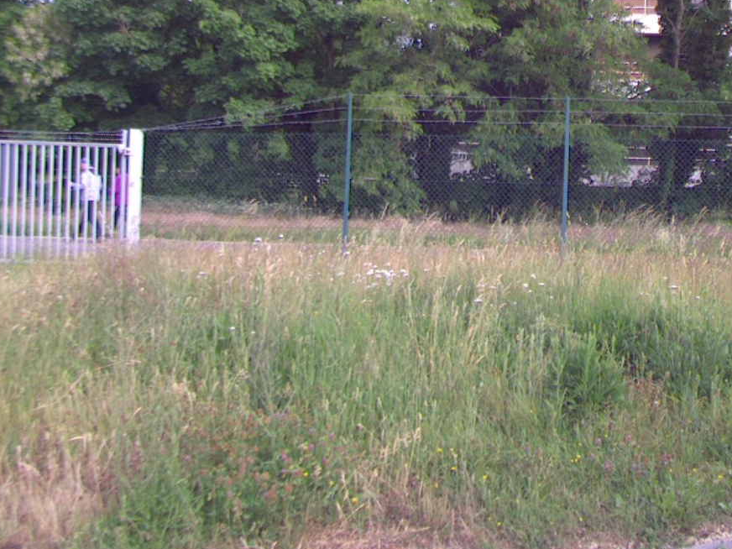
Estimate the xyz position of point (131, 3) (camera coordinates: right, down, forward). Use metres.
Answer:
(-6.57, -7.40, 24.14)

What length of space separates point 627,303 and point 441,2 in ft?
46.2

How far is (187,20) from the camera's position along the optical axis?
1037 inches

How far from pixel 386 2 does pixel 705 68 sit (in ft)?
36.2

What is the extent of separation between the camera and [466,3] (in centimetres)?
1912

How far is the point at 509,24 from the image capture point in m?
23.8

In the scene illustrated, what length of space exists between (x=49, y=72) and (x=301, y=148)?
23.6ft

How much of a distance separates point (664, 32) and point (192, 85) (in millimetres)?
15009

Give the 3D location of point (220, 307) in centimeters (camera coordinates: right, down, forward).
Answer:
(-107, 22, 661)

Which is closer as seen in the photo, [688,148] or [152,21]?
[152,21]

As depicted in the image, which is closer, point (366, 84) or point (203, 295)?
point (203, 295)

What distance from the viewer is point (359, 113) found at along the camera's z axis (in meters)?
22.2

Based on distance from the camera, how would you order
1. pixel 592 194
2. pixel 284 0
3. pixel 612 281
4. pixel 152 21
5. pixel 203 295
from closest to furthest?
pixel 612 281 → pixel 203 295 → pixel 284 0 → pixel 152 21 → pixel 592 194

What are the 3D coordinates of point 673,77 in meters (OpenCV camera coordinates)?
(7.90, -4.81, 20.25)

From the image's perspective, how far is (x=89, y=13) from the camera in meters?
22.7

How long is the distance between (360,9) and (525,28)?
3.99 meters

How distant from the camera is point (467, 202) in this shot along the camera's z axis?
24.5m

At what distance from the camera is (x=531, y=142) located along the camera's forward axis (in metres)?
20.9

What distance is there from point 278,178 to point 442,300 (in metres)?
22.2

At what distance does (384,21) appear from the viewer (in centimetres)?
1950

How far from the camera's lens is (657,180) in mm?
24545

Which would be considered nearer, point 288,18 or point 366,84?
point 366,84

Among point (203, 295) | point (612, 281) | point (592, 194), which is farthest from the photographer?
point (592, 194)
